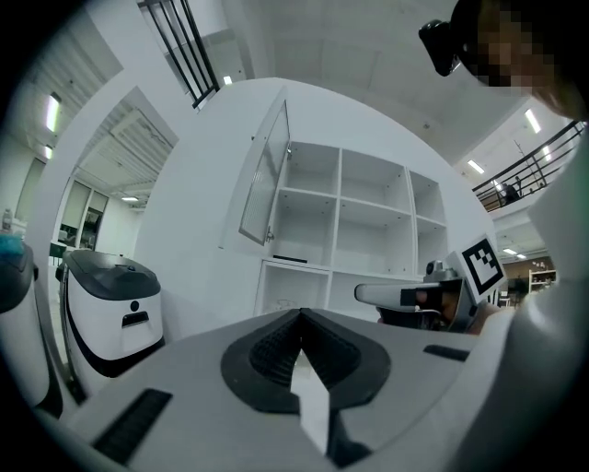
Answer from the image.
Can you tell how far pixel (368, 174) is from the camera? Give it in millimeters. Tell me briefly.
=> The depth of pixel (368, 174) is 780 mm.
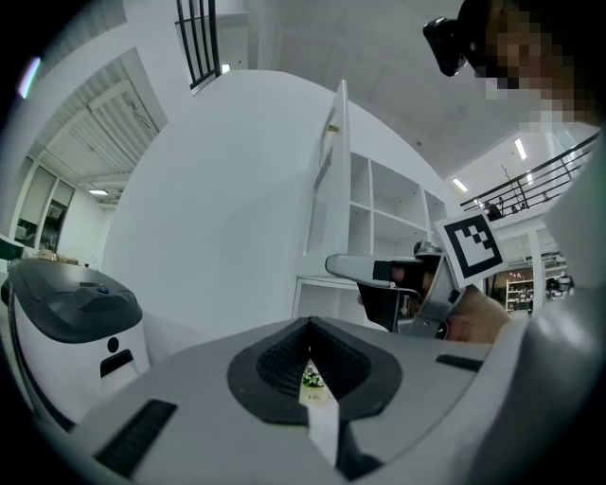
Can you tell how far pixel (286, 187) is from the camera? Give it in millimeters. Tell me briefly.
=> The depth of pixel (286, 187) is 748 mm.
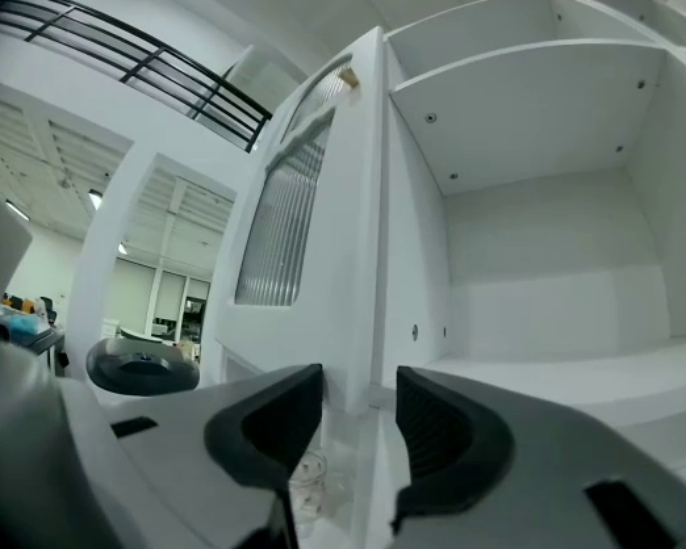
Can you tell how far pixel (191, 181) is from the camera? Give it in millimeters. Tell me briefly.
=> The depth of pixel (191, 181) is 1471 mm.
